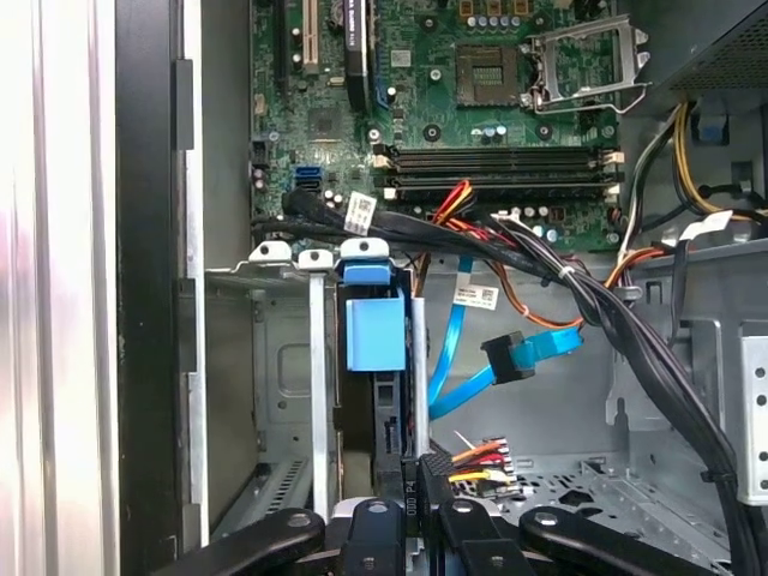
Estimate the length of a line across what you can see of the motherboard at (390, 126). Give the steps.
True size ≈ 24.4 cm
Opposite edges: (252, 126), (617, 126)
Apparent size = 617 - 252 = 365 px
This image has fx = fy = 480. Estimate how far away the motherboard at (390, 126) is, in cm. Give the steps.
Distance from the camera = focal length * true size / apparent size = 480 * 24.4 / 365 = 32.1 cm
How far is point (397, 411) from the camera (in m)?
0.18
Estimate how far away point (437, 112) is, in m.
0.32
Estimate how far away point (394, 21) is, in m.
0.32
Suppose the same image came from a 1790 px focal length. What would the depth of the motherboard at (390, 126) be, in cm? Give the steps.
Distance from the camera = focal length * true size / apparent size = 1790 * 24.4 / 365 = 119.7 cm
